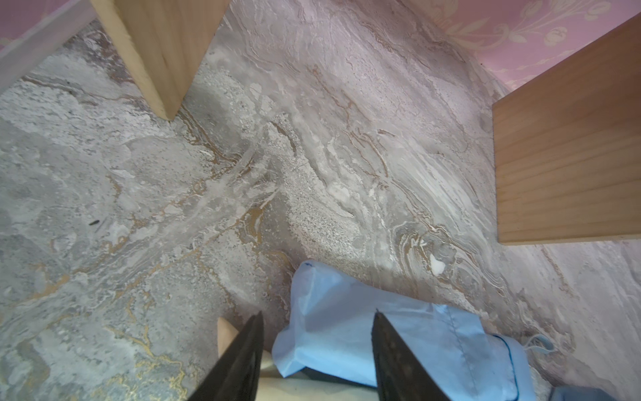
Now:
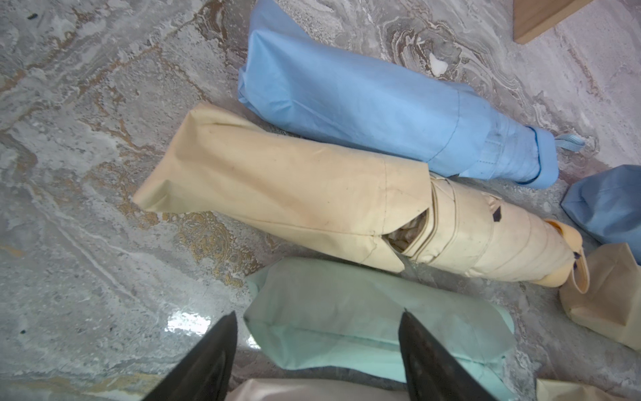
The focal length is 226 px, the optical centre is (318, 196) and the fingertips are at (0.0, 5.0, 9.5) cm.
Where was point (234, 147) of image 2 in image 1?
out of view
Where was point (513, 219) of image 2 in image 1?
out of view
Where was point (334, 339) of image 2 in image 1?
out of view
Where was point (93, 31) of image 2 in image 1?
[144, 235]
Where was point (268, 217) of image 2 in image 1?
out of view
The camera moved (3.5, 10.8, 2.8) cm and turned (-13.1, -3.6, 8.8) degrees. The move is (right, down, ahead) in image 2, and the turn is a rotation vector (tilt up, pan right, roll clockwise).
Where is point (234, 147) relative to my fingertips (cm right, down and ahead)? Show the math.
Same point in image 1: out of view, so can't triangulate
Depth by eye ~ 12.1 cm
Right of the camera = (x - centre x) * depth / focal length = (234 - 318) * 12.1 / 226 = -4.5 cm
Down from the camera = (y - centre y) * depth / focal length = (147 - 196) * 12.1 / 226 = -2.6 cm
From the fingertips = (right, down, depth) - fingertips = (-4.5, -2.6, 12.1) - (0.0, 5.0, 9.5) = (-4.5, -7.6, 2.6) cm
Is that point where the fingertips would close? no
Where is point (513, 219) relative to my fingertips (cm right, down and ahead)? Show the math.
Same point in image 1: out of view, so can't triangulate
Depth by eye ~ 16.3 cm
Right of the camera ~ 14.2 cm
Down from the camera ~ 1.5 cm
From the fingertips = (right, down, depth) - fingertips = (14.2, 1.5, 16.3) - (0.0, 5.0, 9.5) = (14.2, -3.5, 6.8) cm
Is that point where the fingertips would close? no
